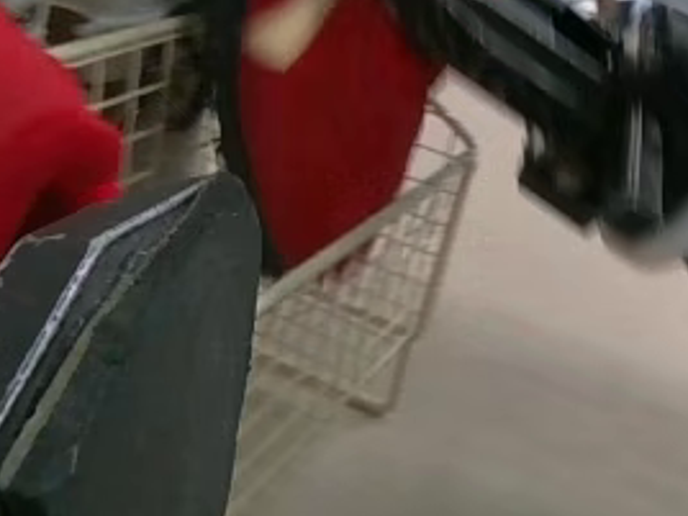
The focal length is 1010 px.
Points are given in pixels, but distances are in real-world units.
**Question:** Quick check: how far is pixel (240, 11) from pixel (237, 3)?
**Answer:** 0.2 cm

**Question:** How far does the camera sit from pixel (237, 3)?
**Answer:** 25.5 cm

**Question:** Tell me how far into the scene pixel (666, 216) sits, measured from the camera.
**Answer:** 27.1 cm

